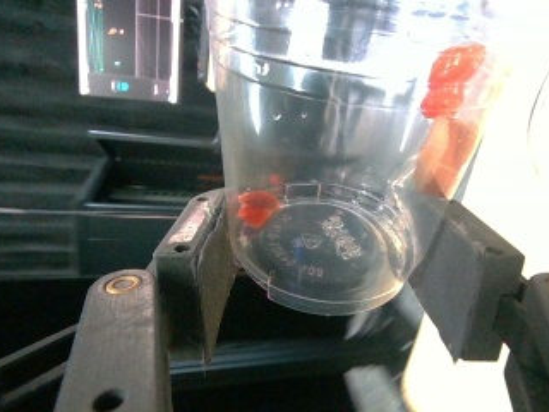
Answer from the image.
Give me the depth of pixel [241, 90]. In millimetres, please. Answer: 71
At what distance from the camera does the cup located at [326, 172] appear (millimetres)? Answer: 74
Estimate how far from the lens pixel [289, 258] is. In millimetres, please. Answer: 84
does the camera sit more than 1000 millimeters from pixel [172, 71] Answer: Yep.
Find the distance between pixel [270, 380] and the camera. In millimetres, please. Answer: 1282
